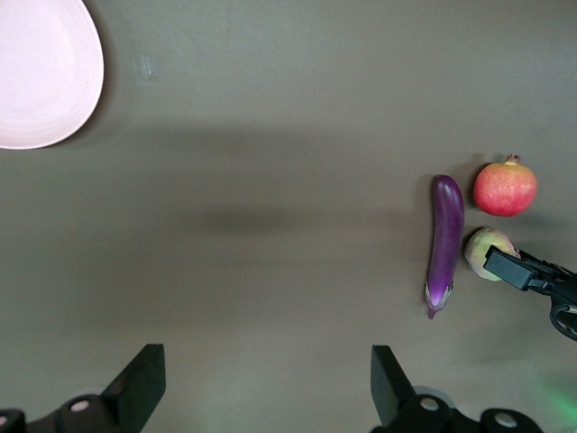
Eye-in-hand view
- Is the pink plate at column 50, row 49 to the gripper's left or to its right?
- Left.
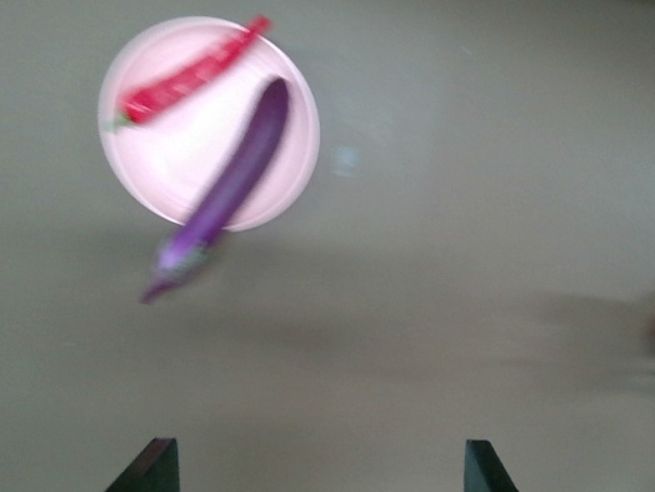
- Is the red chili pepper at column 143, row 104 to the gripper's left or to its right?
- Left.
